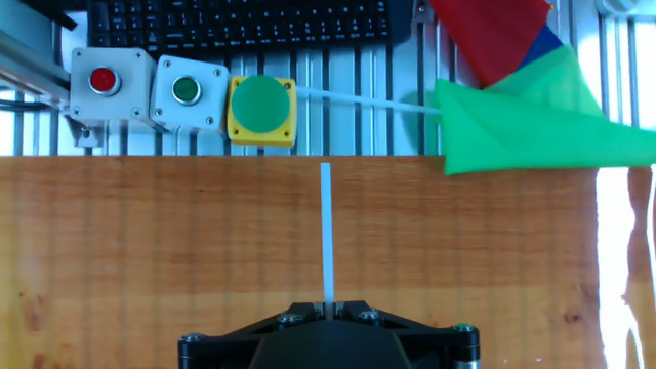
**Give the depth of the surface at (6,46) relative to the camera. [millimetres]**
Roughly 373mm from the viewpoint.

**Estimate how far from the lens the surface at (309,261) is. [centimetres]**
Roughly 56.0cm from the viewpoint.

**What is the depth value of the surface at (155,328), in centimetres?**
Close to 54.3cm.

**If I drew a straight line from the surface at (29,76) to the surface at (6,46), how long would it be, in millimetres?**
Looks like 43mm.

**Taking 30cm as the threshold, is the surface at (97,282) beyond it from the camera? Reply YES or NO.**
YES

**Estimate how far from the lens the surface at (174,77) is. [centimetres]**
Estimated at 49.1cm.

